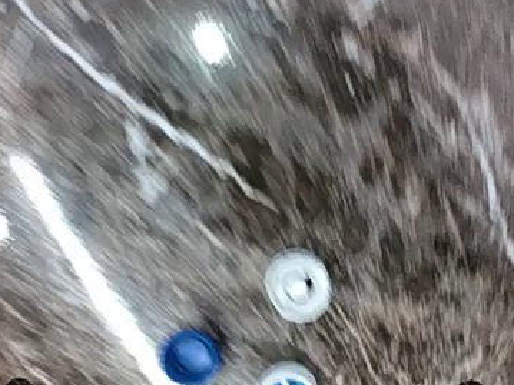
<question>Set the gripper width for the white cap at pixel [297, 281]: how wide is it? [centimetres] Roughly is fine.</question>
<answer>3 cm</answer>
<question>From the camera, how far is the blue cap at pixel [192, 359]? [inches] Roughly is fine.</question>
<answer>10 in</answer>
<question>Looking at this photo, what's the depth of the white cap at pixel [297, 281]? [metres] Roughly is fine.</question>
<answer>0.23 m</answer>
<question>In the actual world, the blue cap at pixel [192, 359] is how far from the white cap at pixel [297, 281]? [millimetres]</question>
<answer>74 mm</answer>
